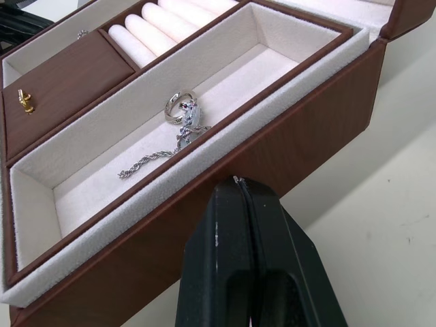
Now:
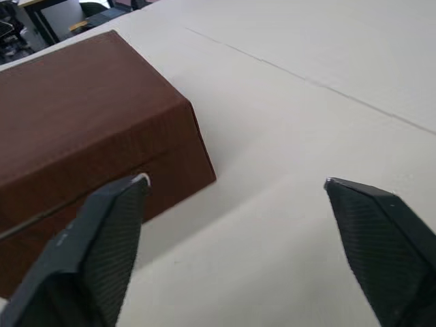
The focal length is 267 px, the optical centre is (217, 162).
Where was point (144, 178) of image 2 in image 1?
on the gripper
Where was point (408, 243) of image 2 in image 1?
on the gripper
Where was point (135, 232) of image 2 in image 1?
on the gripper
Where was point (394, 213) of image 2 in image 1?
on the gripper
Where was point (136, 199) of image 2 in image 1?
on the gripper
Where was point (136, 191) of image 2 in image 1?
on the gripper
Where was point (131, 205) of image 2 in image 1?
on the gripper
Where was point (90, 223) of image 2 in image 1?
on the gripper
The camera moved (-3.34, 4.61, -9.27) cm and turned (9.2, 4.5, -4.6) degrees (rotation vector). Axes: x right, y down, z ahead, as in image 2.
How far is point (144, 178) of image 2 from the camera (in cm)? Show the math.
Same point in image 1: it moves with the camera, so can't triangulate
Depth by eye ~ 9.8 cm
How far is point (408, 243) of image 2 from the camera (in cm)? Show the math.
Same point in image 1: it moves with the camera, so can't triangulate
Depth by eye ~ 6.1 cm
